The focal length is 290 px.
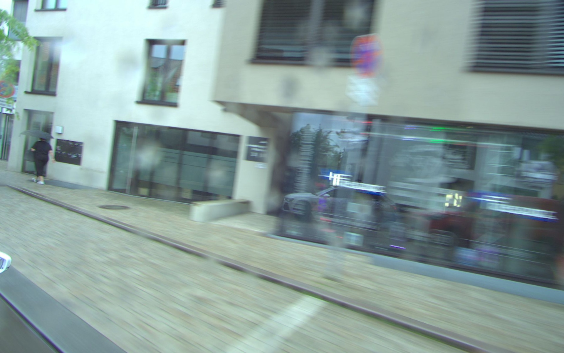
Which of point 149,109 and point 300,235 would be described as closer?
point 300,235

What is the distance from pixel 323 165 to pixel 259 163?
12.1ft

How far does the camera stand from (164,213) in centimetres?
798

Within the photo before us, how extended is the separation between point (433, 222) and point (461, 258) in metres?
3.42

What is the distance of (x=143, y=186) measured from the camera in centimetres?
1300

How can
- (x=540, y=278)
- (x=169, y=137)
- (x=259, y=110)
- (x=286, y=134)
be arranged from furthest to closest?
1. (x=169, y=137)
2. (x=286, y=134)
3. (x=259, y=110)
4. (x=540, y=278)

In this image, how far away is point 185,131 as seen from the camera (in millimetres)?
10720

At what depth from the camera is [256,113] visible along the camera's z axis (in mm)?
7826

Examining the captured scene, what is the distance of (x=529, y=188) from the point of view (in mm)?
5169

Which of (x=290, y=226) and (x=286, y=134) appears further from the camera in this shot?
(x=286, y=134)

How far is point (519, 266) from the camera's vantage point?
17.9ft

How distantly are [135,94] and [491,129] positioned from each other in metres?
11.5

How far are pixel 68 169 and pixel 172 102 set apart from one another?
17.7 ft

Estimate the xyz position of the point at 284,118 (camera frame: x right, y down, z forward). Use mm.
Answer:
(50, -2043, 9367)

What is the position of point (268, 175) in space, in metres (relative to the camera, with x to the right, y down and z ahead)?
(-0.49, -0.30, 9.66)

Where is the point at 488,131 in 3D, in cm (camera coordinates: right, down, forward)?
(390, -96, 552)

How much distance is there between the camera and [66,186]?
37.2ft

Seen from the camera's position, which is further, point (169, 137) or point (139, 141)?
point (169, 137)

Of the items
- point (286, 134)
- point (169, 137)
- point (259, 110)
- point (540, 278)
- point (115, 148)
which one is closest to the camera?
point (540, 278)

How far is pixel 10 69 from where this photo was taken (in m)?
17.9

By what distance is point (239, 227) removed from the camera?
7.05 meters

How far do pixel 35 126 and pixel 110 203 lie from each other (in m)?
8.57

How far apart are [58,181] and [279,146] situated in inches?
377
